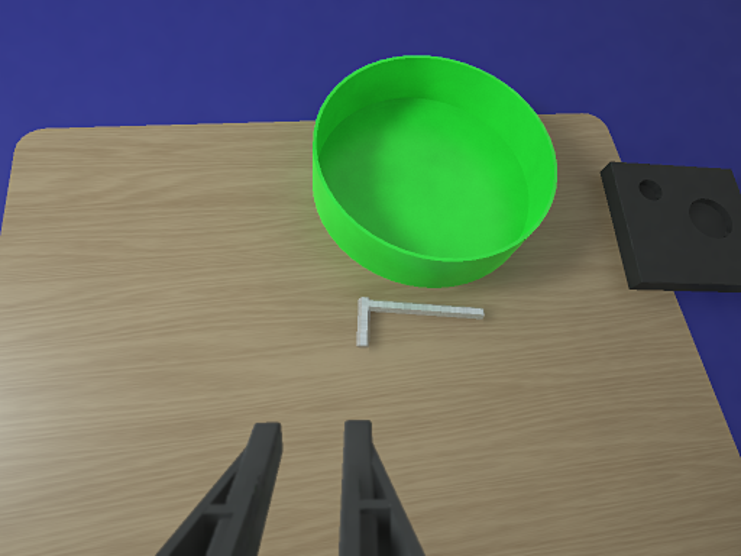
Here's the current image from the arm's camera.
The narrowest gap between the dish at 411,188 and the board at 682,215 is 5.5 cm.
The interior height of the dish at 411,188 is 3.4 cm.
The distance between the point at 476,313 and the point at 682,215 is 15.7 cm.
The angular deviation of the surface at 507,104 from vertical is 0°.
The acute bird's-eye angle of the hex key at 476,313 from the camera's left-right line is 2°.
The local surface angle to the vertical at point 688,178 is 90°.
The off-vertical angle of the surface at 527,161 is 2°.
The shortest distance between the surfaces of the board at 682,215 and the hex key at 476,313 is 9.8 cm.
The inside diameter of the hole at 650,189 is 1.6 cm.
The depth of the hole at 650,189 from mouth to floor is 0.6 cm.
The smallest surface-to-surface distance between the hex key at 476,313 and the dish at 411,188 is 1.1 cm.
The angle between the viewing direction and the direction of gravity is 24°.
